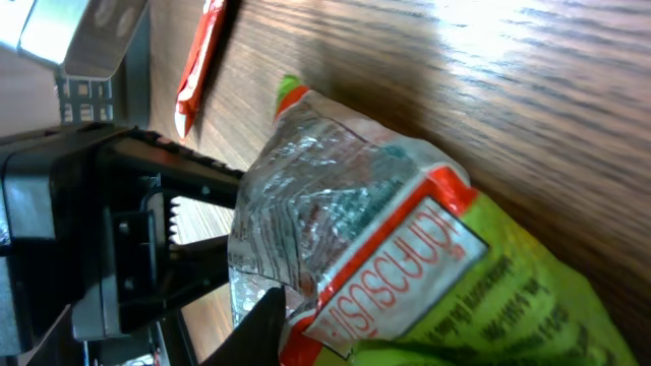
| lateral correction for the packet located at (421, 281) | Right: 0.9 in |
